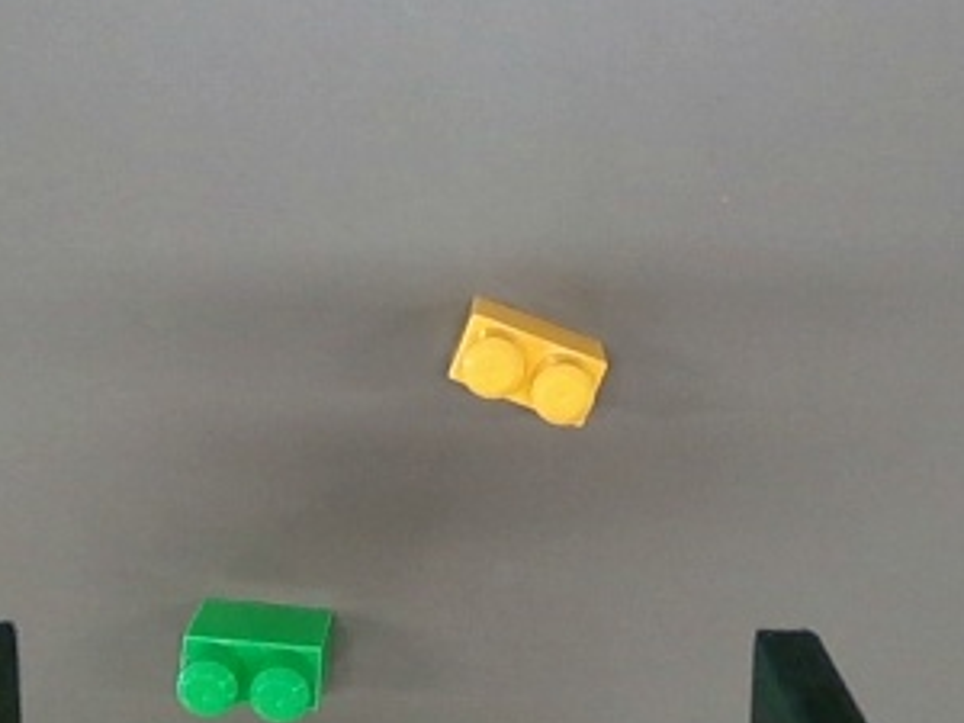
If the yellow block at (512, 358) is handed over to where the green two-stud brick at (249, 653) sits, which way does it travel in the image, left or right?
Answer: left
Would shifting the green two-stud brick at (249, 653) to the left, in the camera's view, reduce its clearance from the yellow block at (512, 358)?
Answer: no
